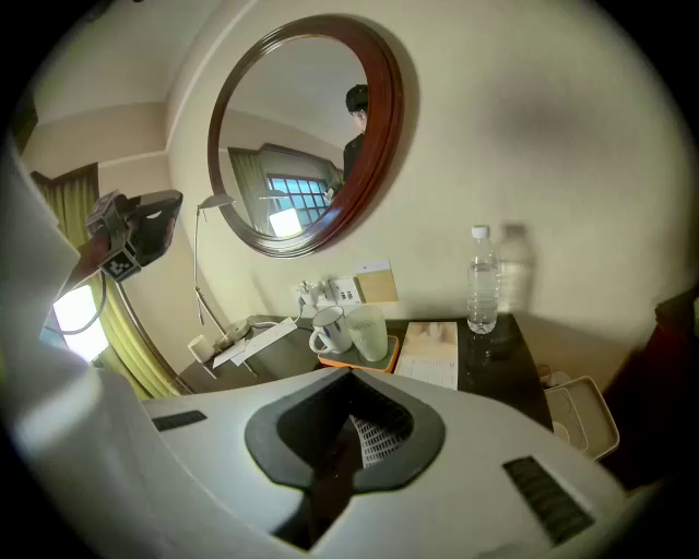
Looking at this photo, what's the depth of the spot at (223,356)?
Answer:
0.522 metres
Say which is more distant from the camera: the spot at (497,319) or the spot at (252,353).
Answer:
The spot at (252,353)
Is it the spot at (397,211) or the spot at (386,288) that's closer to the camera?
Answer:
The spot at (397,211)
